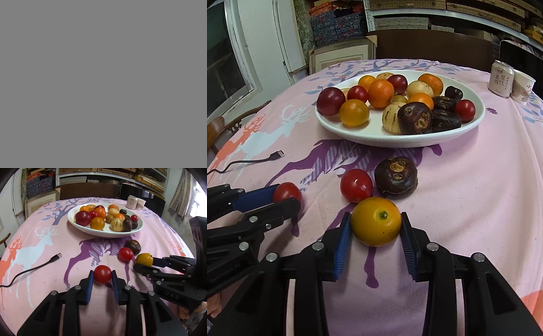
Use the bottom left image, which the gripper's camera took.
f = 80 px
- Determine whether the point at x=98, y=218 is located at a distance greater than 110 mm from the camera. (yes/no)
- Yes
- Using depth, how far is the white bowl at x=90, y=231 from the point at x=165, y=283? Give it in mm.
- It comes to 161 mm.
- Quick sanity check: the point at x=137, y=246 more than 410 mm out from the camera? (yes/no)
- No
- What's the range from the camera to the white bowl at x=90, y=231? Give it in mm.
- 164 mm.
